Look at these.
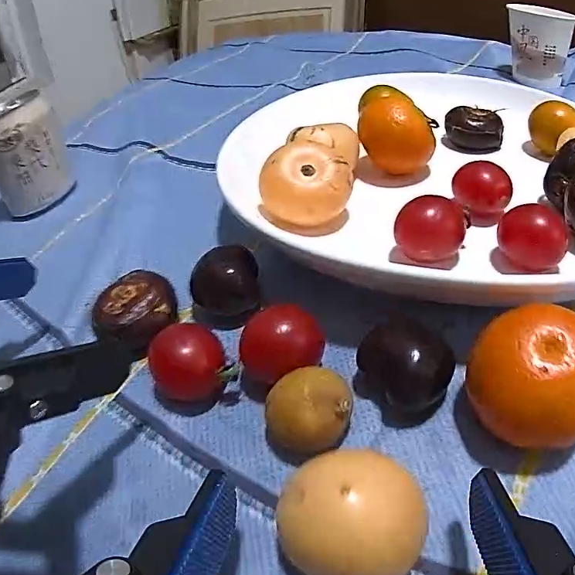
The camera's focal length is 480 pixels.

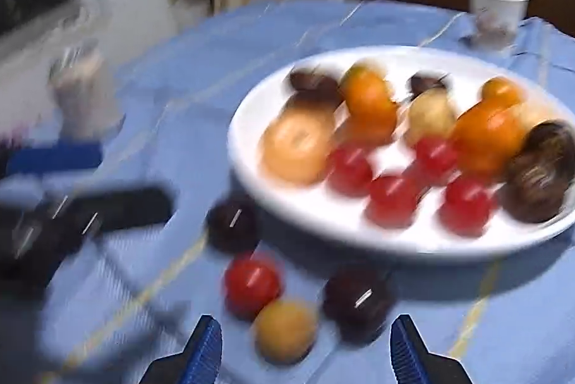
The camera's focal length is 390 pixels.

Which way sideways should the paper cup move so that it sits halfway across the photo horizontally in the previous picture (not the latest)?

left

